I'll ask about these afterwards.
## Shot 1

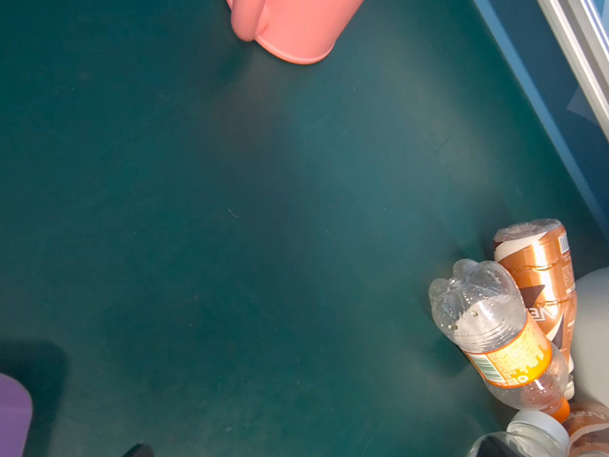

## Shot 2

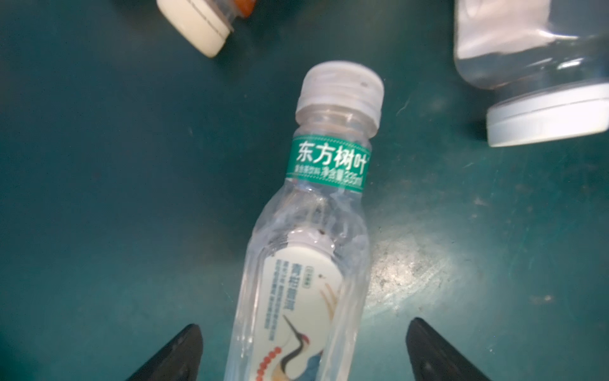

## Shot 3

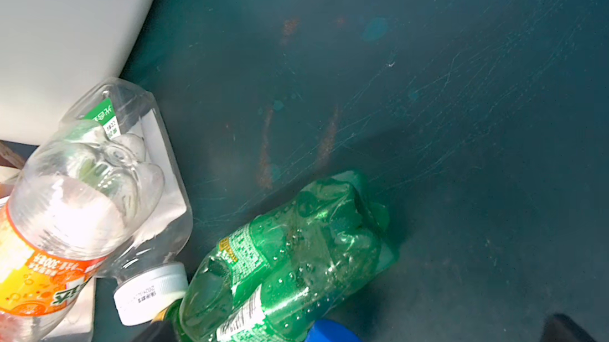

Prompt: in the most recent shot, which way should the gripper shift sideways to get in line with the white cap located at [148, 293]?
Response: Left.

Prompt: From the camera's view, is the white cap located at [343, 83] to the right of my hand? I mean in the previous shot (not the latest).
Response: Yes.

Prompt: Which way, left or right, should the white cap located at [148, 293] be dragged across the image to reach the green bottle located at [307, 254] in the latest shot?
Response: Right.

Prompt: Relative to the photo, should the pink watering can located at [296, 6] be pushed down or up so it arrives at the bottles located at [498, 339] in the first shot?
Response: Down.

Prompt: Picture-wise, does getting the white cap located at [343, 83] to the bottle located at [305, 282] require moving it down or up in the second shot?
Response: Down.

